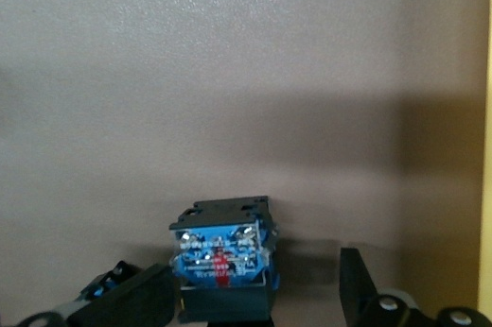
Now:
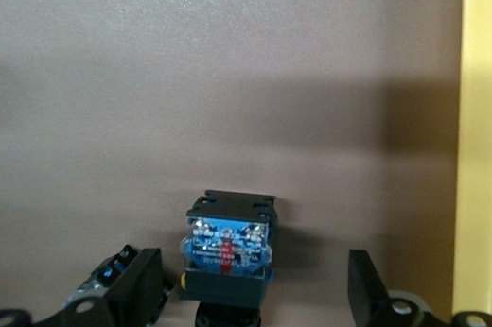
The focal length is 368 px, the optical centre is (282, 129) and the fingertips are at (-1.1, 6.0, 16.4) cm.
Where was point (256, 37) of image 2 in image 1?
[264, 41]
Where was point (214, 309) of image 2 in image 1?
out of view
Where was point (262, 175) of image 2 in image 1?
[267, 188]
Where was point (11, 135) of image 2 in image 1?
[3, 141]
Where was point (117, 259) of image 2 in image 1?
[110, 277]
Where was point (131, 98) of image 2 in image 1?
[129, 104]
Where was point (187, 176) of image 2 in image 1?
[187, 188]
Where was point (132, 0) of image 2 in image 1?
[134, 0]
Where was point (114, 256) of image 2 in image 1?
[106, 273]
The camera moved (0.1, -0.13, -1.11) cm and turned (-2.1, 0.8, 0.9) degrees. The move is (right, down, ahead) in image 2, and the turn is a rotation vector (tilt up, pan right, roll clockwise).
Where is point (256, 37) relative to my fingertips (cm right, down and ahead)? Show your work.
In image 1: (264, 41)
Lens distortion: small
With the camera's turn undone = (264, 41) rotated by (2.1, -0.8, -0.9) degrees = (257, 27)
Disparity in y = 27 - 37 = -10 px
Pixels from centre = 27 - 129 = -102 px
Depth = (focal length × move down - pixels from centre × move ahead) / disparity = (368 × (-0.13) - (-102) × (-1.11)) / (-10) = (-47.84 - 113.22) / (-10) = -161.06 / (-10) = 16.1 cm
Right of the camera = (x - centre x) × depth / focal length = (256 - 282) × 16.1 / 368 = -1.1 cm
Down from the camera = (y - centre y) × depth / focal length = (37 - 129) × 16.1 / 368 = -4.0 cm
From the fingertips = (right, down, depth) - fingertips = (-1.1, -4.0, 16.1) - (-1.1, 6.0, 16.4) = (0.0, -10.0, -0.3) cm
Is that point where the fingertips would close? no
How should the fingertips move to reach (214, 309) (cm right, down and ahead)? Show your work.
In image 1: out of view, so can't triangulate
Depth by eye ≈ 14.7 cm
Right of the camera = (x - centre x) × depth / focal length = (214 - 282) × 14.7 / 368 = -2.7 cm
Down from the camera = (y - centre y) × depth / focal length = (309 - 129) × 14.7 / 368 = 7.2 cm
From the fingertips = (right, down, depth) - fingertips = (-2.7, 7.2, 14.7) - (-1.1, 6.0, 16.4) = (-1.6, 1.2, -1.7) cm
Is that point where the fingertips would close? maybe
